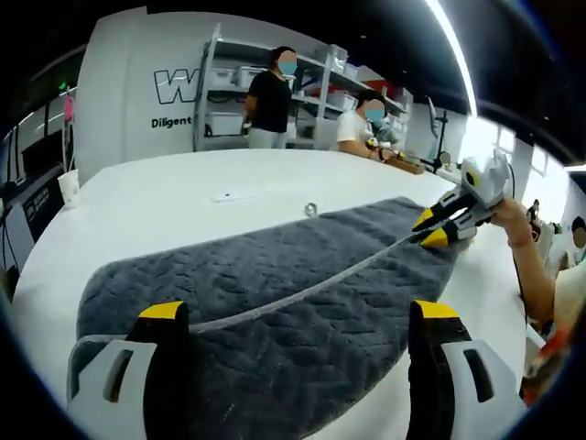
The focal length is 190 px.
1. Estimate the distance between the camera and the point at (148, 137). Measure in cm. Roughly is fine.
168 cm
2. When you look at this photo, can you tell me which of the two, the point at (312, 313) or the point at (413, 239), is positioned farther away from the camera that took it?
The point at (413, 239)
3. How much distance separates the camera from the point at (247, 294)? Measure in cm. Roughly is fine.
17 cm
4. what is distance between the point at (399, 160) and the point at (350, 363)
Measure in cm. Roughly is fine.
139 cm
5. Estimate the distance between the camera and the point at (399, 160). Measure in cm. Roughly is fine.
120 cm
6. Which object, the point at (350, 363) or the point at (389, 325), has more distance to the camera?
The point at (389, 325)
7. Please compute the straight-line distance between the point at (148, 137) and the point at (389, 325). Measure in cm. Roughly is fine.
265 cm
